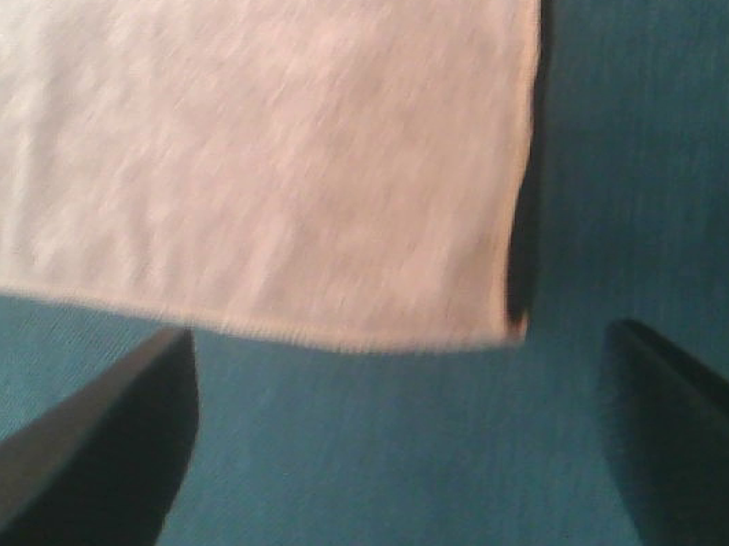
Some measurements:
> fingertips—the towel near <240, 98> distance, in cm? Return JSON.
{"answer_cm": 12.6}
